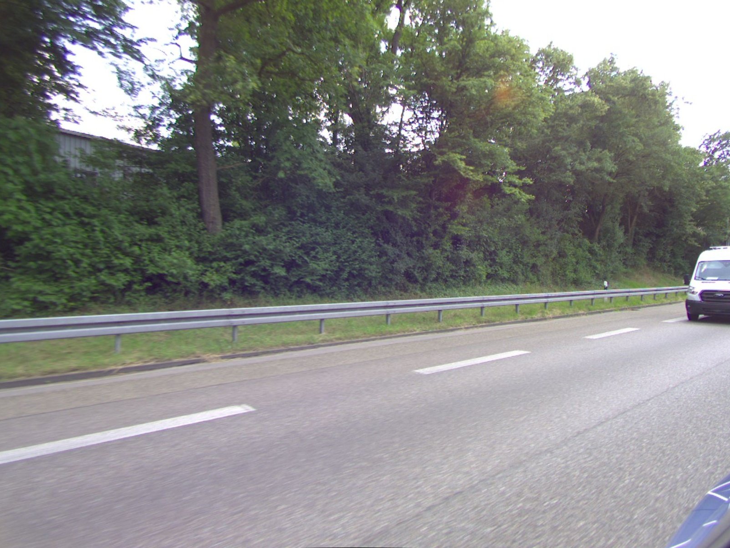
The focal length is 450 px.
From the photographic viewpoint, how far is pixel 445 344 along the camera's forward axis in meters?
9.62

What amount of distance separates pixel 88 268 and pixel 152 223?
2522mm

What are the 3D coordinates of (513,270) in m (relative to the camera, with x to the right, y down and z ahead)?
(6.91, -0.16, 21.28)

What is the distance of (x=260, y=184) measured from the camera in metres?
13.1

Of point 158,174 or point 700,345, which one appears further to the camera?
point 158,174

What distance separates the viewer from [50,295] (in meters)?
8.86

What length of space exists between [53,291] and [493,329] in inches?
402

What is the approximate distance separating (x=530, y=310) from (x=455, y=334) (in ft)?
17.6

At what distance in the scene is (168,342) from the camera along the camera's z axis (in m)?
7.93

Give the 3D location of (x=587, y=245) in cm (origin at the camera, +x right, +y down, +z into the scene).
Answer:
(1311, -164, 2681)

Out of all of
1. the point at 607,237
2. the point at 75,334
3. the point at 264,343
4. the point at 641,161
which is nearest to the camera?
the point at 75,334

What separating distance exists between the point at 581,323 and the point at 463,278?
19.2 feet

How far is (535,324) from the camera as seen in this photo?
533 inches

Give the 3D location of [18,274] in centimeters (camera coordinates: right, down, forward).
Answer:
(-728, 1, 941)

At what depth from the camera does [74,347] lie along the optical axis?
298 inches

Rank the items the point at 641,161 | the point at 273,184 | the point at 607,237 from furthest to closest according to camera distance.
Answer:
1. the point at 607,237
2. the point at 641,161
3. the point at 273,184

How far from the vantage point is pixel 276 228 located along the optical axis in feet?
43.3

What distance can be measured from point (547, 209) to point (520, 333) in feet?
49.1

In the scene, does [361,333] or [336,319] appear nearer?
[361,333]

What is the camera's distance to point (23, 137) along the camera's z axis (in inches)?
355

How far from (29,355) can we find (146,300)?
12.2 ft

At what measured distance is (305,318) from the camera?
9.41 metres

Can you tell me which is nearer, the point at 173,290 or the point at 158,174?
the point at 173,290
